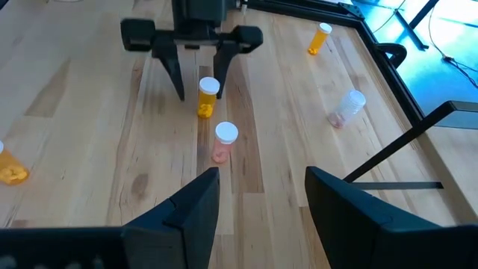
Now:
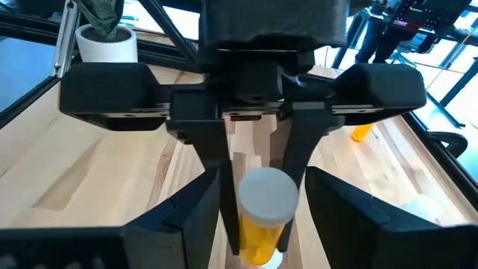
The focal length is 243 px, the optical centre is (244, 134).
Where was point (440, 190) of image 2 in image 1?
[376, 92]
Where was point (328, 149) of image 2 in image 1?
[285, 62]
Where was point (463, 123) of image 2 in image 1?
[427, 45]
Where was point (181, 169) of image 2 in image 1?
[152, 78]
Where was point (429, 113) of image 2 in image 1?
[397, 34]
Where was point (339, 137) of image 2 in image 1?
[297, 51]
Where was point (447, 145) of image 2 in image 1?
[390, 56]
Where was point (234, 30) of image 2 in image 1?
moved
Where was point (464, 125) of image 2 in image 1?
[427, 47]
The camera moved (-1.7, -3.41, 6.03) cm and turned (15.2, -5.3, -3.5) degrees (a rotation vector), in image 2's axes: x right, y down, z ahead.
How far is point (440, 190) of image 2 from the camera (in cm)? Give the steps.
Match in image 1: (376, 92)
Lens distortion: small
With the camera's turn undone = (376, 92) rotated by (-15.2, 5.3, 3.5) degrees = (406, 166)
Disparity in x = 406 - 440 = -34 px
Pixels from centre = 406 - 244 = 162 px
Depth = (focal length * move right - pixels from centre * move ahead) / disparity = (243 * (-1.7) - 162 * 6.03) / (-34) = (-413.1 - 976.86) / (-34) = -1389.96 / (-34) = 40.9 cm
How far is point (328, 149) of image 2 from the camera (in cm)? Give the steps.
Match in image 1: (285, 62)
Lens distortion: small
With the camera's turn undone = (285, 62) rotated by (-15.2, 5.3, 3.5) degrees = (309, 131)
Disparity in x = 309 - 328 = -19 px
Pixels from centre = 309 - 244 = 65 px
Depth = (focal length * move right - pixels from centre * move ahead) / disparity = (243 * (-1.7) - 65 * 6.03) / (-19) = (-413.1 - 391.95) / (-19) = -805.05 / (-19) = 42.4 cm
